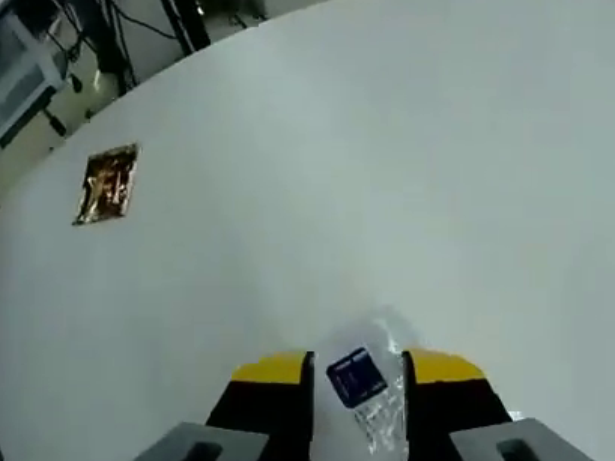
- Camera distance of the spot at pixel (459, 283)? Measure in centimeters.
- The spot at pixel (459, 283) sits about 14.3 centimeters away.
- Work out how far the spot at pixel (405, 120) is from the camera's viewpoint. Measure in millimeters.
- Its depth is about 190 millimeters.
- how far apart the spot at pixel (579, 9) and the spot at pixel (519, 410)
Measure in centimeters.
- I'd say 51.5 centimeters.
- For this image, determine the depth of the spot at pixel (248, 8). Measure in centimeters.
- 157.5 centimeters or so.
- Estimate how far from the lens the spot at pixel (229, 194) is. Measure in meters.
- I'd estimate 0.189 meters.
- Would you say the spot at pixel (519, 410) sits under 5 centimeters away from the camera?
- No.
